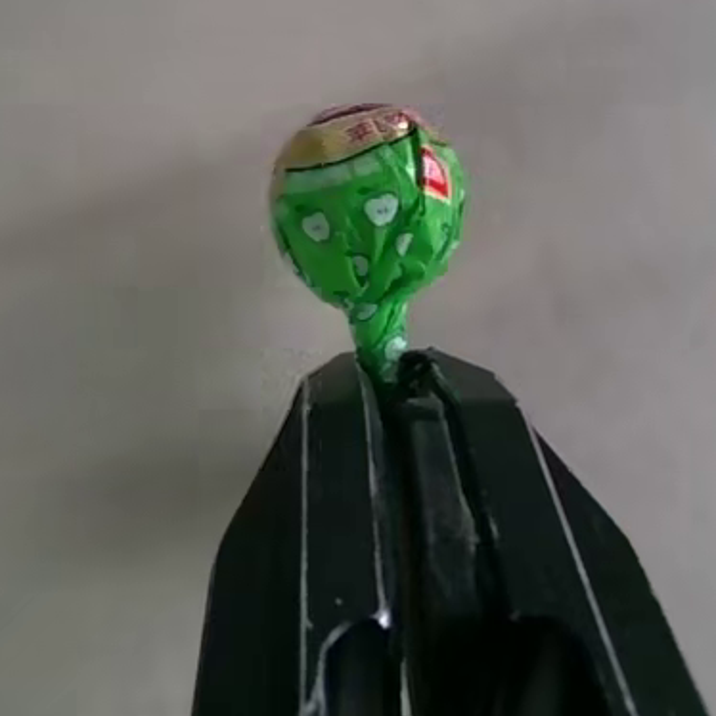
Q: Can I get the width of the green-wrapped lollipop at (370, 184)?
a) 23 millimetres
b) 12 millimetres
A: a
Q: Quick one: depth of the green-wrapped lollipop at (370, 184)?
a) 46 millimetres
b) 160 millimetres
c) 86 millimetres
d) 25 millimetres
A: c
